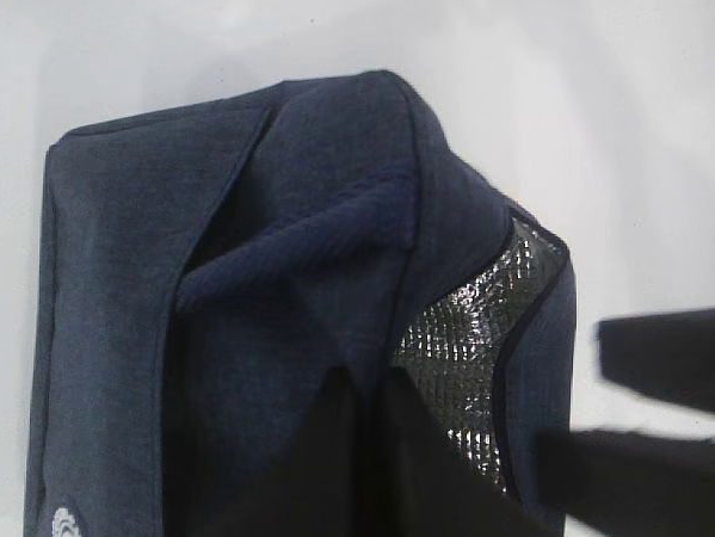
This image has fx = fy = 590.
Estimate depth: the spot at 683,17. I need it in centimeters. 48.4 centimeters
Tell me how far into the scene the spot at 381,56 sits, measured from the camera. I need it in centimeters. 37.3 centimeters
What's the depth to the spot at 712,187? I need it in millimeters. 477 millimeters
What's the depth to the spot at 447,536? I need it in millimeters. 66 millimeters
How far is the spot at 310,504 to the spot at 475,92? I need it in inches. 14.5 inches
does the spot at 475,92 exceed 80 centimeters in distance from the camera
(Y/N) N
